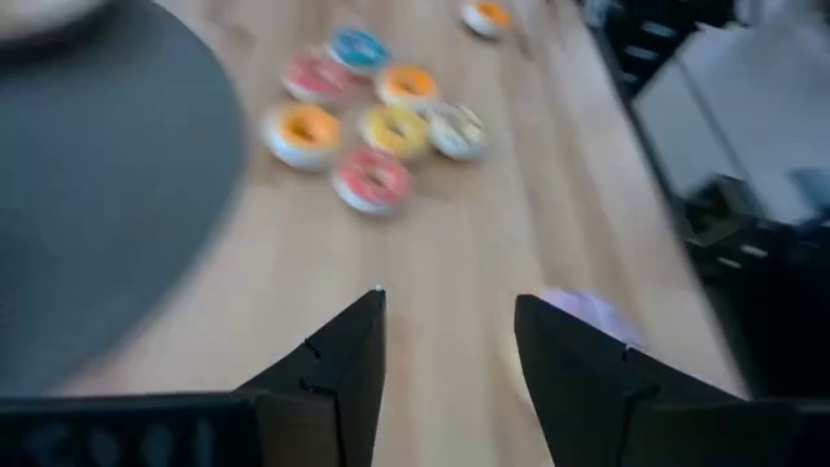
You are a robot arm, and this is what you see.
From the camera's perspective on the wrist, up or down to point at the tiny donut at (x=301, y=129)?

Shift up, then it points at the tiny donut at (x=301, y=129).

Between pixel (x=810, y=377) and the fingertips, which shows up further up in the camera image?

In the camera image, the fingertips appear further up.

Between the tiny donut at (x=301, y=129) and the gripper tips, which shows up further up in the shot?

In the shot, the tiny donut at (x=301, y=129) appears further up.

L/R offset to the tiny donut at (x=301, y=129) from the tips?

Estimate: 8.9 cm left.

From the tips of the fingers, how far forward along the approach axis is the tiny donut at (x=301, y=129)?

Around 19.0 cm forward.

